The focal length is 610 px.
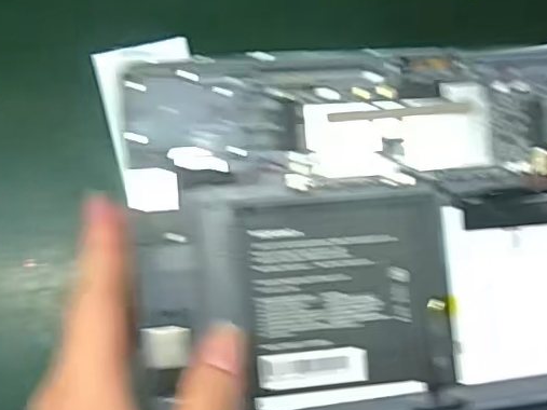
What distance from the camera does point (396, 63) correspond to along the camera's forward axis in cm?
28.5

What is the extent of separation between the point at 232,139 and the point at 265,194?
28mm

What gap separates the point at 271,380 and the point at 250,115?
0.384 ft

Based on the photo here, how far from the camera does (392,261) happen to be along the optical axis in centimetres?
27.3

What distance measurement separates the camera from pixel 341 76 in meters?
0.28

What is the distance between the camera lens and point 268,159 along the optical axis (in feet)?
0.90

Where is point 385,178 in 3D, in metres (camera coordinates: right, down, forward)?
(0.053, -0.012, 0.281)

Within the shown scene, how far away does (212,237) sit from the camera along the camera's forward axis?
268 millimetres

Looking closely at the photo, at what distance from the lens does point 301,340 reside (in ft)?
0.87

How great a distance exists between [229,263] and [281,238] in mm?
25

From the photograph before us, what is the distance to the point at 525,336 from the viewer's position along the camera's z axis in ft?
0.91

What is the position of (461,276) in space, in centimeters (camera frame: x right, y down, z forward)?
(8.7, 3.3, 27.3)

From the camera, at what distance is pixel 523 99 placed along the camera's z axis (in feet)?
0.96

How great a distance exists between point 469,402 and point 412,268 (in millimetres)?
68

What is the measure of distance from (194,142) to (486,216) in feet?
0.45

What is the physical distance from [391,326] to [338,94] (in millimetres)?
109

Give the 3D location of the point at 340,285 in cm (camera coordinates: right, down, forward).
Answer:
(3.0, 3.6, 27.0)

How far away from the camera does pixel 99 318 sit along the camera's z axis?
0.23 metres
